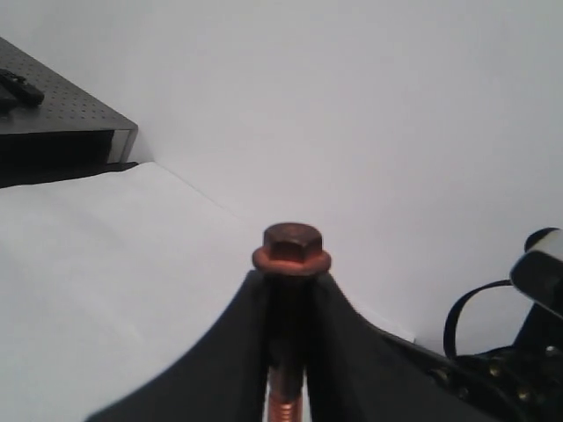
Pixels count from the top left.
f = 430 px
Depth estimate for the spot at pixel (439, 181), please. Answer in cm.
59.1
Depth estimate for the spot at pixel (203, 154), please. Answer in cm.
74.7
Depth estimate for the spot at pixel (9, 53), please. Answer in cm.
84.8
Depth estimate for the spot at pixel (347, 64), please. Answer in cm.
61.3
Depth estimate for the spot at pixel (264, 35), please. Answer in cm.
65.6
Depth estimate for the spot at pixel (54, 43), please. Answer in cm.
83.4
